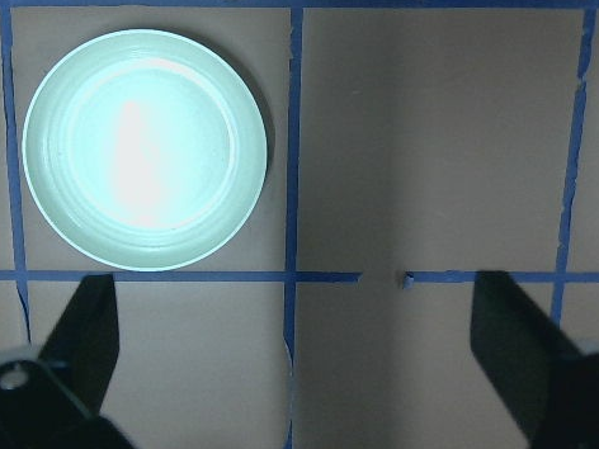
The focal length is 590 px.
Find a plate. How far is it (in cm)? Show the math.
Location: (144, 146)
Opposite edges: (22, 149), (265, 149)
Apparent size = 265 - 22 = 243 px
Real size ≈ 19.8 cm
Depth = focal length × real size / apparent size = 590 × 19.8 / 243 = 48.1 cm
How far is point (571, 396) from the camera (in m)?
0.095
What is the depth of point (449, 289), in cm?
52.7
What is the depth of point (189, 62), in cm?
47.5
